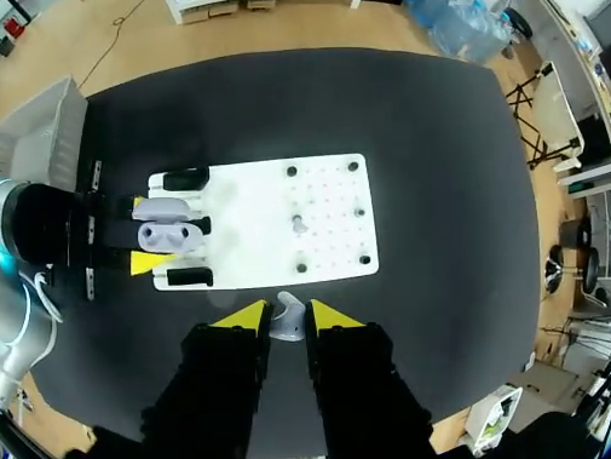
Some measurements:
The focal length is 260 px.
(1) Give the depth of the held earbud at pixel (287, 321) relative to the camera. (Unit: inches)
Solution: 4
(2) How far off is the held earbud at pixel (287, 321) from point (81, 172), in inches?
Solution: 17
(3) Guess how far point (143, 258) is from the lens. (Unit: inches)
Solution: 7
